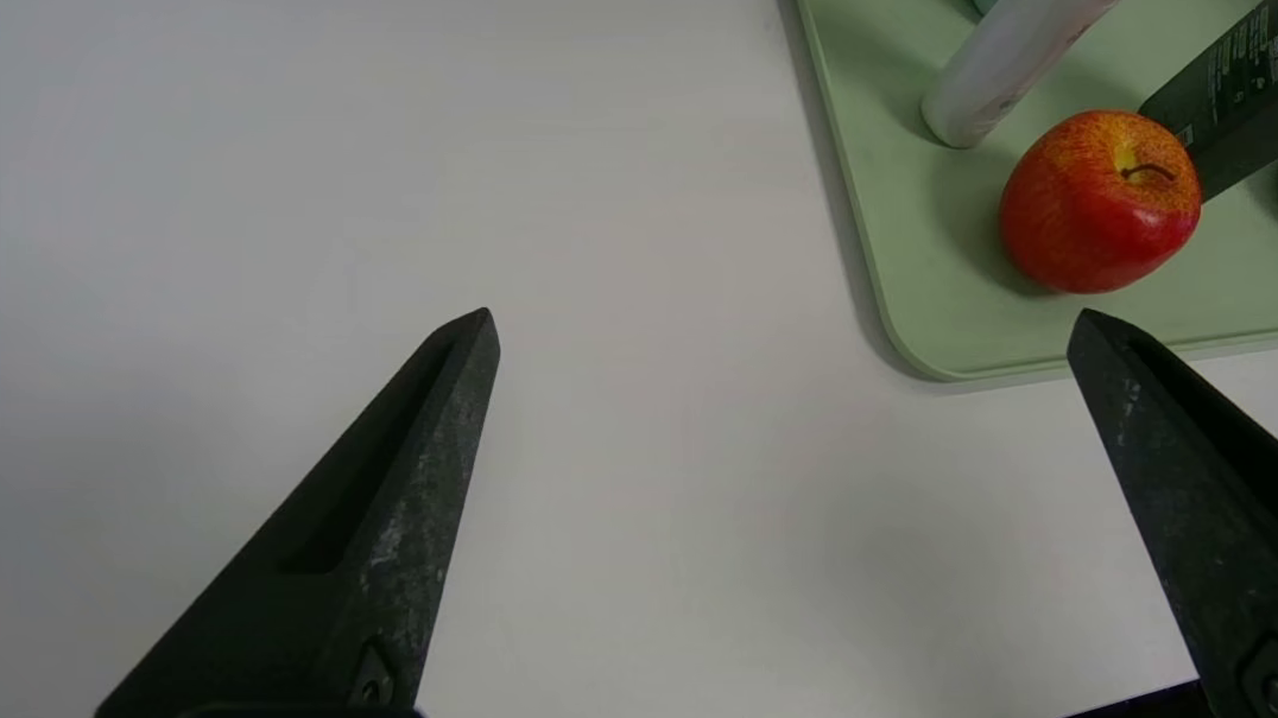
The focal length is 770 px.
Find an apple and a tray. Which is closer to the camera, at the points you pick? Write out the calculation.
Apple: pixel (1100, 204), depth ≈ 31.7 cm
Tray: pixel (1248, 291), depth ≈ 40.3 cm
Comparison: 31.7 < 40.3
Closer to the camera: apple
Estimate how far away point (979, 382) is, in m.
0.352
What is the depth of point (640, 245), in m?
0.335
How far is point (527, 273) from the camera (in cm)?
31.9
